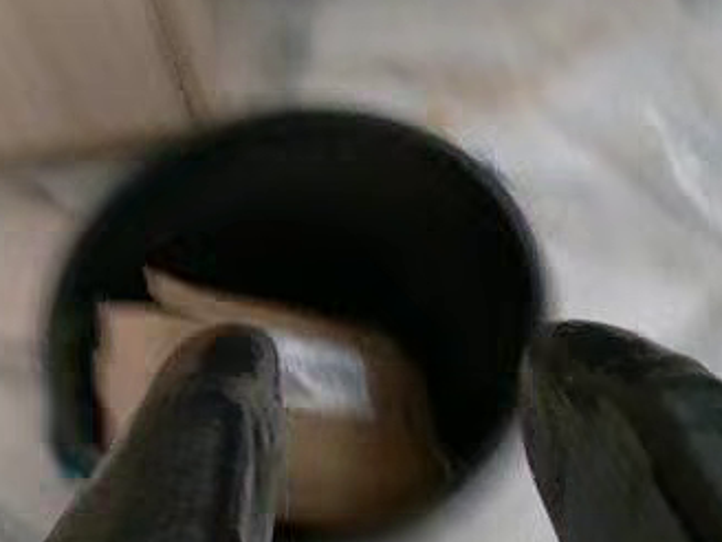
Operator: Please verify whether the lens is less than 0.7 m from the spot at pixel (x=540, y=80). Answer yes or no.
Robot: No
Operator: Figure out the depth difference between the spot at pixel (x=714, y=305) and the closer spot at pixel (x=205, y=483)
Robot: 0.777 m
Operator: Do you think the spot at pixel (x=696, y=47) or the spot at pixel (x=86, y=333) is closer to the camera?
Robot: The spot at pixel (x=86, y=333)
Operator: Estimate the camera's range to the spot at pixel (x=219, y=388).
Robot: 0.074 m
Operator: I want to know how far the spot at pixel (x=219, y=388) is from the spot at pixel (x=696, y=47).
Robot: 0.985 m
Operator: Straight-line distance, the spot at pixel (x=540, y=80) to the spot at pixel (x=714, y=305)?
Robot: 0.286 m
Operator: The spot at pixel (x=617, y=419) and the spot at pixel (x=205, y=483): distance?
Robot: 0.035 m
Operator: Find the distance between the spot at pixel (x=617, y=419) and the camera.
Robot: 0.075 m
